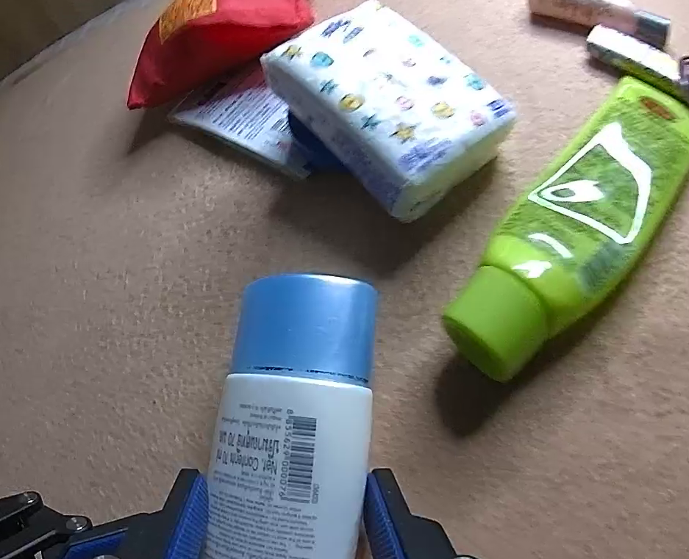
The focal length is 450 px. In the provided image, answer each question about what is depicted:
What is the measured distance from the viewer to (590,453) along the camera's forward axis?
112mm

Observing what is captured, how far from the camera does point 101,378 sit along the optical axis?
0.18 meters

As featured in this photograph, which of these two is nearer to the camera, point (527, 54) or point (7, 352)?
point (527, 54)

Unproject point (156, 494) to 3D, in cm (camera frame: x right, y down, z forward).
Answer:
(-7.1, 8.0, 14.7)

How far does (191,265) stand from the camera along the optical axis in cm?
18.5

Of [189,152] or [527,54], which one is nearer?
[527,54]

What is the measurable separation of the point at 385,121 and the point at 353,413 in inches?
3.44

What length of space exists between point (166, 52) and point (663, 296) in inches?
9.41

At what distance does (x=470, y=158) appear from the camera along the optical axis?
0.14 m

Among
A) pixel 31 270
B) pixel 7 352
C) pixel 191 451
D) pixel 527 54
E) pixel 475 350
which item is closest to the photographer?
pixel 475 350

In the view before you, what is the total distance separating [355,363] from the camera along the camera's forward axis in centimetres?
11.5

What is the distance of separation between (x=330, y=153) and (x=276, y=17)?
8.8cm

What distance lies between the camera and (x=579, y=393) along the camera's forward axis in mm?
120

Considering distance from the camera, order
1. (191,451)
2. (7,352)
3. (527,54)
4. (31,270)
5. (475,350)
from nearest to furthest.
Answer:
(475,350), (191,451), (527,54), (7,352), (31,270)

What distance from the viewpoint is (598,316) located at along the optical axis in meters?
0.13

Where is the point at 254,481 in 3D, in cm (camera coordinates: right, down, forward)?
(-2.1, 4.9, 10.0)

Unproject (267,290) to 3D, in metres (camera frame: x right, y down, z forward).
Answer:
(-0.021, 0.003, 0.120)

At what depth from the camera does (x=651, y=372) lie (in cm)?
11.5

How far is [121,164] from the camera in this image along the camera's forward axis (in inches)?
9.33

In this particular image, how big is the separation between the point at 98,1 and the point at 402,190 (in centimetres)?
47.2

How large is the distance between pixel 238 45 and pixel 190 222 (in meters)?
0.09

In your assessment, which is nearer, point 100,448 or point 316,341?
point 316,341

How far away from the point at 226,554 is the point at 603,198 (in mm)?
153
